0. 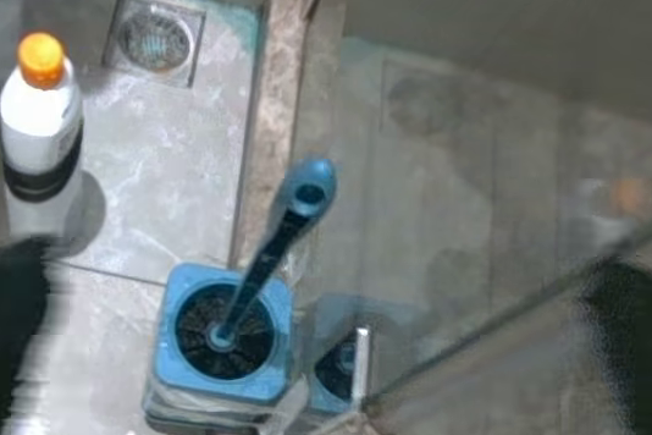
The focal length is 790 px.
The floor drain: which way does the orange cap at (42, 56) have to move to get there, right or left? Right.
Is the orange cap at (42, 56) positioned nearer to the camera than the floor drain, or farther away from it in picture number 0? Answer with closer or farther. Closer.
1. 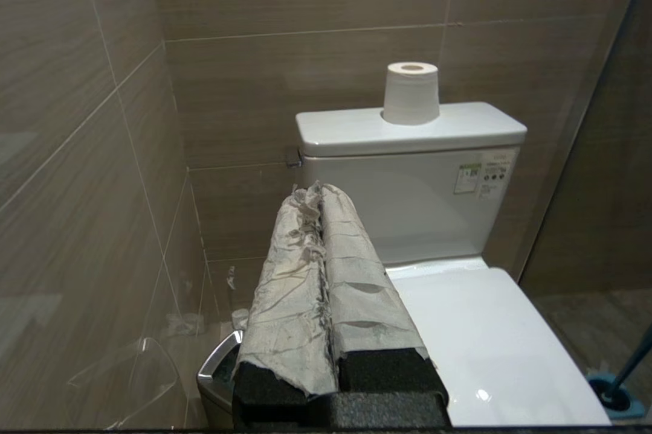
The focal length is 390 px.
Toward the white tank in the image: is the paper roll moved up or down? Down.
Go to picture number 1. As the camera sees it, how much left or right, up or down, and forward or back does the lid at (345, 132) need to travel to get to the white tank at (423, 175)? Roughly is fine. Right 16 cm, then down 8 cm, then forward 2 cm.
